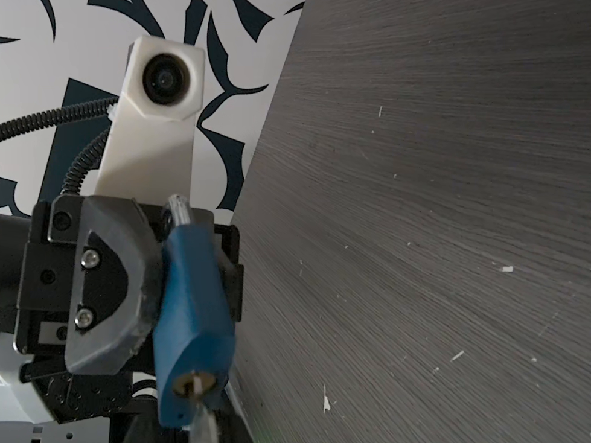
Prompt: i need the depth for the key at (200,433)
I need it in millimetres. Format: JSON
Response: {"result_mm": 84}

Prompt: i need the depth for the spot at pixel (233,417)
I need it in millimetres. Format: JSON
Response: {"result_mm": 89}

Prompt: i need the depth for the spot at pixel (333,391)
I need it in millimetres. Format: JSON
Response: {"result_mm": 365}

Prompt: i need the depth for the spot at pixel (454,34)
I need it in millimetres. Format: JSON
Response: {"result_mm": 349}

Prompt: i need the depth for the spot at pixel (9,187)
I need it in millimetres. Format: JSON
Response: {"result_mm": 522}

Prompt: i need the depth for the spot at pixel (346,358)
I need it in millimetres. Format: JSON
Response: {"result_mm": 363}

